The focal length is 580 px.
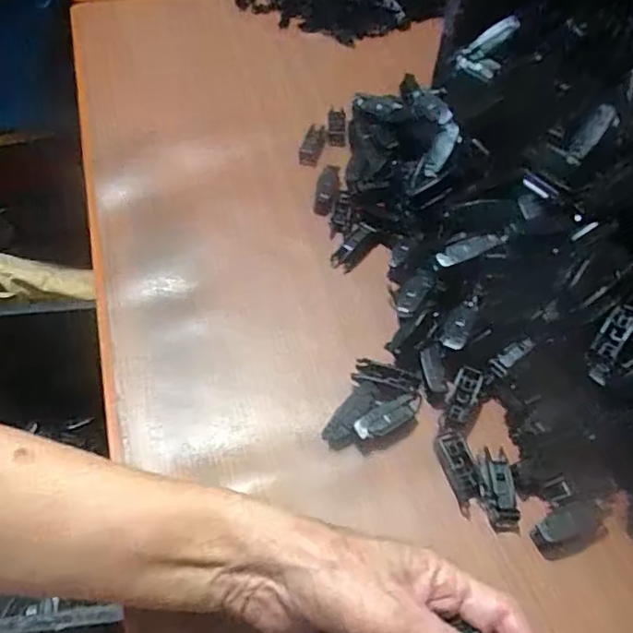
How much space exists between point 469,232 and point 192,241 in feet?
0.763

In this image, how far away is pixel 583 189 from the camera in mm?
437

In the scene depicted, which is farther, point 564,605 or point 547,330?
point 547,330

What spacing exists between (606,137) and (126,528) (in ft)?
1.359

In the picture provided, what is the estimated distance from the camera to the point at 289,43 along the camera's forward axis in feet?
2.510

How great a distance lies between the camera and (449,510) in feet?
1.218

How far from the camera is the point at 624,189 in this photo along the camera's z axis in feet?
1.370

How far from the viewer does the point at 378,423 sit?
1.274 feet

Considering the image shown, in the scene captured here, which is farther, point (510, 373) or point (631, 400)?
point (510, 373)

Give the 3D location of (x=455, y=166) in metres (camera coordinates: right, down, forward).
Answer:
(0.118, -0.127, 0.491)

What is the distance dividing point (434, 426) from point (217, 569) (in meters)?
0.187

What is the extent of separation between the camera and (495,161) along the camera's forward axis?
475 mm

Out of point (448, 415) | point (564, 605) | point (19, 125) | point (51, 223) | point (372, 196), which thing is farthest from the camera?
point (51, 223)

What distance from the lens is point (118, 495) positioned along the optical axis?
10.51 inches

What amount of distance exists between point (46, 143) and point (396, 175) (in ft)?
2.121

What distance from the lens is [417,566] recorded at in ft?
0.872

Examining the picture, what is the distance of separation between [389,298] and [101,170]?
0.309 m

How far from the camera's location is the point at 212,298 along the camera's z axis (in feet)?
1.532

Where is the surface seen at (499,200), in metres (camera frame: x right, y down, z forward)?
(0.141, -0.089, 0.446)

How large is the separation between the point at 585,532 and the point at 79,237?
91.1cm

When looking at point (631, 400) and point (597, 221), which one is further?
point (597, 221)

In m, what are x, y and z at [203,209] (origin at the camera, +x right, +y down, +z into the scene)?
(-0.103, -0.098, 0.526)

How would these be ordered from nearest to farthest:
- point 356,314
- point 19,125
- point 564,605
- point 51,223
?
point 564,605, point 356,314, point 19,125, point 51,223
